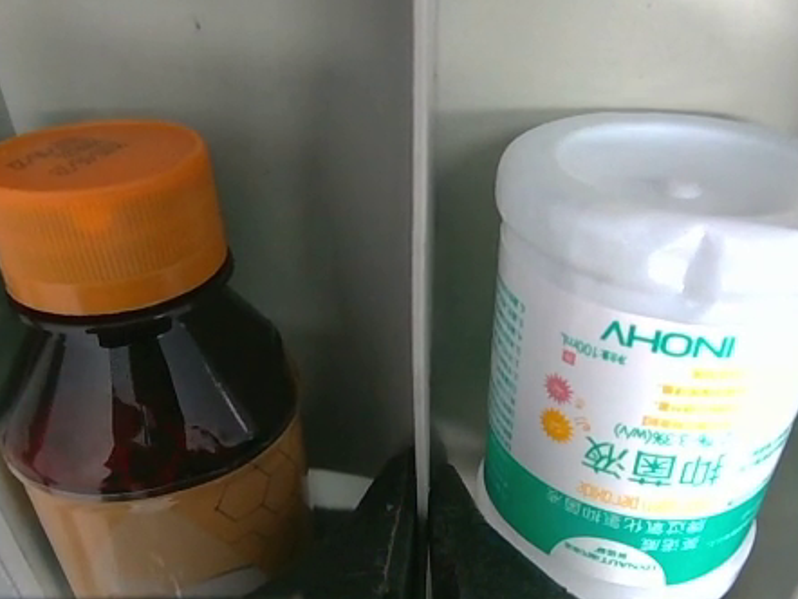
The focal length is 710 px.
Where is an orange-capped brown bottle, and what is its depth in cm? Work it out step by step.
Pixel: (150, 430)
Edge pixels: (10, 376), (281, 343)
Size in the image = √((281 − 10)² + (376 − 343)²) = 273 px
Real size ≈ 4.7 cm
Distance = focal length × real size / size in the image = 710 × 4.7 / 273 = 12.2 cm
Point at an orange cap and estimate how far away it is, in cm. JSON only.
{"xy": [98, 211], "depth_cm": 10.4}
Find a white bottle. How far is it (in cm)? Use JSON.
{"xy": [681, 257], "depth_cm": 10.5}
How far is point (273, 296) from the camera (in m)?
0.17
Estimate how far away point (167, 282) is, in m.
0.11
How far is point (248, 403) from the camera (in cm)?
12.6
